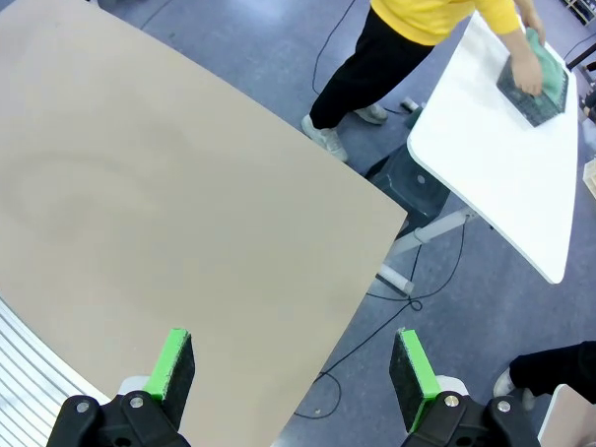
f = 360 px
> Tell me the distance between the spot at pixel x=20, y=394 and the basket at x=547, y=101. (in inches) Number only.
61.2
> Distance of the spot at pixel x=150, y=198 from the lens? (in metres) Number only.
0.583
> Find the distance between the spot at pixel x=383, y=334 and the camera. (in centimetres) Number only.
154.3
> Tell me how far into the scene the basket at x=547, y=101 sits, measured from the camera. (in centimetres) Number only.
84.6
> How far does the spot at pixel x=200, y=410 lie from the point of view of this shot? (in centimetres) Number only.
50.2
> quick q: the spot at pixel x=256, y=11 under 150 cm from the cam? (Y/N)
N
